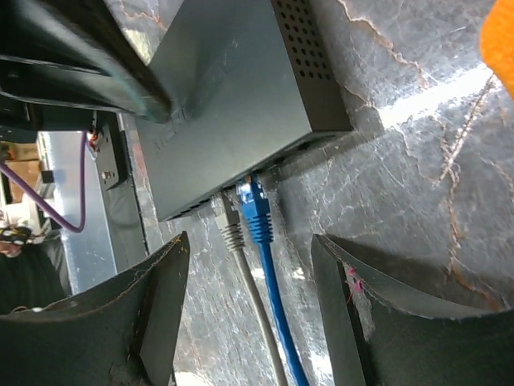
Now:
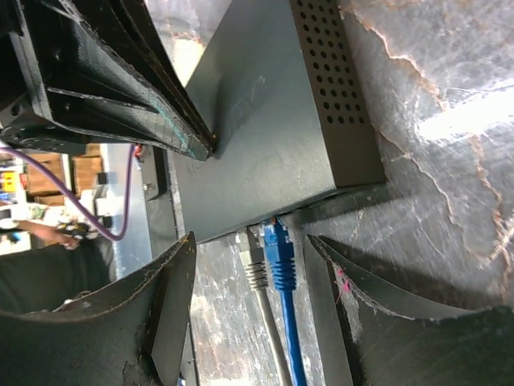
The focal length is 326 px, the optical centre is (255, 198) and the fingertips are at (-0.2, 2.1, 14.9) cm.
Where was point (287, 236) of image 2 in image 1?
[262, 193]
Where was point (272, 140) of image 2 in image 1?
[247, 100]
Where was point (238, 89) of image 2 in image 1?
[209, 56]
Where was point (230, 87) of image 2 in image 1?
[199, 56]
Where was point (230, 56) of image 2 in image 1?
[199, 26]
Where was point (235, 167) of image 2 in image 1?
[211, 133]
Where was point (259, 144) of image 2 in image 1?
[235, 106]
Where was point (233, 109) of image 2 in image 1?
[204, 76]
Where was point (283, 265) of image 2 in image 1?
[260, 219]
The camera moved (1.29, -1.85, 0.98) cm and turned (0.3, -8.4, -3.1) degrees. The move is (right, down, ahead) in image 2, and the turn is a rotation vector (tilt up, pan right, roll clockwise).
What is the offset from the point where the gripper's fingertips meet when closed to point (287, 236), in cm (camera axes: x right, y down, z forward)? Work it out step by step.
Match in image 1: (262, 193)
Lens distortion: small
Corrected for the turn = (262, 193) rotated by (-0.3, 8.4, 3.1) degrees = (311, 196)
Disparity in y = 196 - 236 = -40 px
Pixels from centre = 196 - 198 = -2 px
Depth = (focal length * move down - pixels from centre * move ahead) / disparity = (326 * (-1.85) - (-2) * 0.98) / (-40) = (-603.1 - (-1.96)) / (-40) = -601.14 / (-40) = 15.0 cm
Right of the camera = (x - centre x) * depth / focal length = (287 - 255) * 15.0 / 326 = 1.5 cm
Down from the camera = (y - centre y) * depth / focal length = (236 - 198) * 15.0 / 326 = 1.7 cm
From the fingertips = (right, down, depth) - fingertips = (1.5, 1.7, 15.0) - (-0.2, 2.1, 14.9) = (1.7, -0.4, 0.1) cm
Between the fingers? yes
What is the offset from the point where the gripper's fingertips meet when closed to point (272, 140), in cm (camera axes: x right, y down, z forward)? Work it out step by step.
Match in image 1: (247, 100)
Lens distortion: small
Corrected for the turn = (247, 100) rotated by (-0.3, 8.4, 3.1) degrees = (300, 102)
Disparity in y = 102 - 140 = -38 px
Pixels from centre = 102 - 198 = -96 px
Depth = (focal length * move down - pixels from centre * move ahead) / disparity = (326 * (-1.85) - (-96) * 0.98) / (-38) = (-603.1 - (-94.08)) / (-38) = -509.02 / (-38) = 13.4 cm
Right of the camera = (x - centre x) * depth / focal length = (272 - 255) * 13.4 / 326 = 0.7 cm
Down from the camera = (y - centre y) * depth / focal length = (140 - 198) * 13.4 / 326 = -2.4 cm
From the fingertips = (right, down, depth) - fingertips = (0.7, -2.4, 13.4) - (-0.2, 2.1, 14.9) = (0.9, -4.5, -1.5) cm
Between the fingers? no
